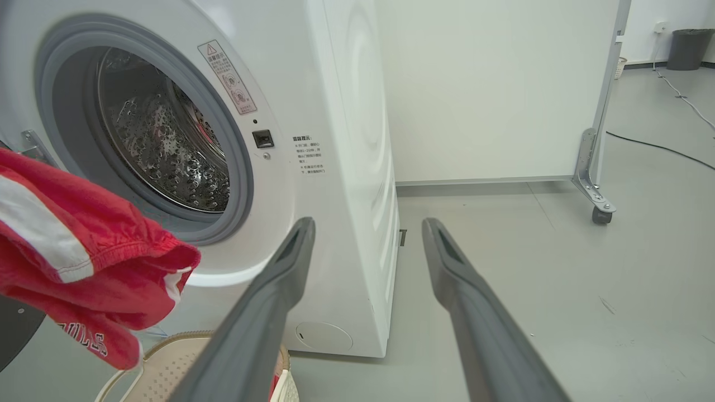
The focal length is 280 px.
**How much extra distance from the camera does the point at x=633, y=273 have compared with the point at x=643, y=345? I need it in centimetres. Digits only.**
12.7

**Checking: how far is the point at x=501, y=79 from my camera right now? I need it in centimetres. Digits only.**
71.4

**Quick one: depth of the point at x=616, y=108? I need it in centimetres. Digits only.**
143.0

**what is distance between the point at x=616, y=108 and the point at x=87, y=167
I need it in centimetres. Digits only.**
214.4

